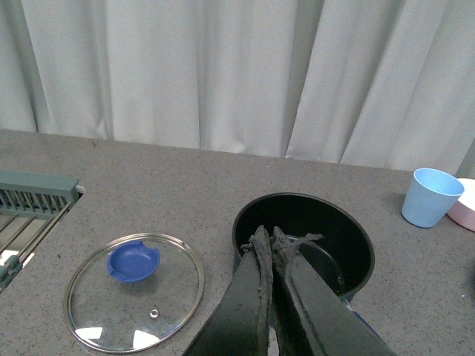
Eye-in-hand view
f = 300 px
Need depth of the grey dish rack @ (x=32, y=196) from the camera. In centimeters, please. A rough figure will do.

~57 cm

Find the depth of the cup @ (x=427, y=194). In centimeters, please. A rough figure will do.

~48 cm

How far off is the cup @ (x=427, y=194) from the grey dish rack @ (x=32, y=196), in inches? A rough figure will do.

~28 in

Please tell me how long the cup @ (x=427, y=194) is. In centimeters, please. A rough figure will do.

~10 cm

